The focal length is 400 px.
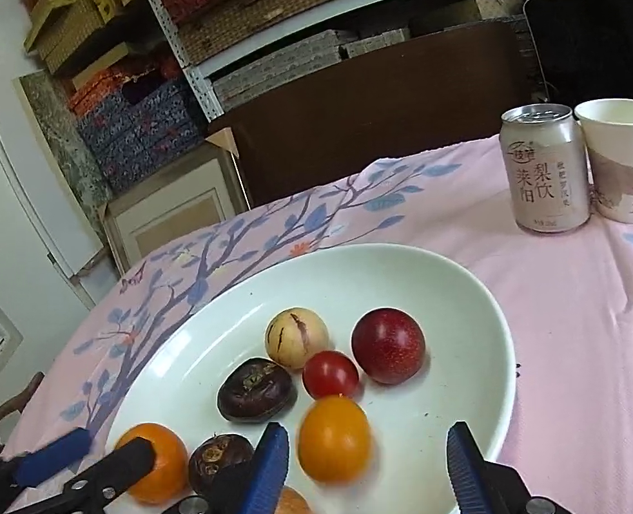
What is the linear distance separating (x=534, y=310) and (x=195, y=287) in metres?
0.35

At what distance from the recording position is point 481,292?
0.19 metres

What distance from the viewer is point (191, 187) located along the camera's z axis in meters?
1.21

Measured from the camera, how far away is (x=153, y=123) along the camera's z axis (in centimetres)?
128.8

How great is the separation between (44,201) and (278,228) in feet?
4.06

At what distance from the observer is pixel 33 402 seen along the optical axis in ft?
1.32

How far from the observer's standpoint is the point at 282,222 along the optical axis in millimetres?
473

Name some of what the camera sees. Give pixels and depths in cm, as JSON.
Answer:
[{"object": "plate", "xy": [430, 304], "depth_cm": 22.8}, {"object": "paper cup", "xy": [624, 169], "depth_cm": 21.0}, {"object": "drink can", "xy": [545, 169], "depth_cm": 23.7}, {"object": "smaller orange fruit", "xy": [336, 439], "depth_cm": 15.4}]

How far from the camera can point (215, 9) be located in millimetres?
945

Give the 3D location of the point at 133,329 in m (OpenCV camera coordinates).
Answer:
(-0.226, 0.078, 0.444)

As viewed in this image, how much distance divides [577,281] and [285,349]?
0.19 metres

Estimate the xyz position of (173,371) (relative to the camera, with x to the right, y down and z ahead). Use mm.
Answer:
(-111, 83, 280)

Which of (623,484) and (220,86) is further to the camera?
(220,86)

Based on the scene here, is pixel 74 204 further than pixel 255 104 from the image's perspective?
Yes

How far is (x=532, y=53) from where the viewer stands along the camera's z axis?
79.6cm

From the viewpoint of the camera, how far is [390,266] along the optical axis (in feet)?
0.87

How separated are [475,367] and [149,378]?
9.00 inches

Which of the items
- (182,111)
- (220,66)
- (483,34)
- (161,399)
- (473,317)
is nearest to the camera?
(473,317)
